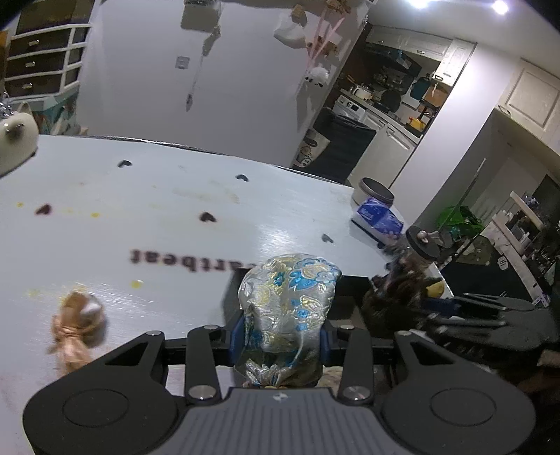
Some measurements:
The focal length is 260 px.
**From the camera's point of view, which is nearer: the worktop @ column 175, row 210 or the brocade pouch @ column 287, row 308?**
the brocade pouch

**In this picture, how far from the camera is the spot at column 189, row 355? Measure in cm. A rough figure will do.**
8 centimeters

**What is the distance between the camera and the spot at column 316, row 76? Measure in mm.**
944 millimeters

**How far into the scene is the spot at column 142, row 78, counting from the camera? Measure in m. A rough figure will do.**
0.82 meters

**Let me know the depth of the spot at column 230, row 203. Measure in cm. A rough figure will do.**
48 centimeters

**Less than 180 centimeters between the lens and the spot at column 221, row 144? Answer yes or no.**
yes

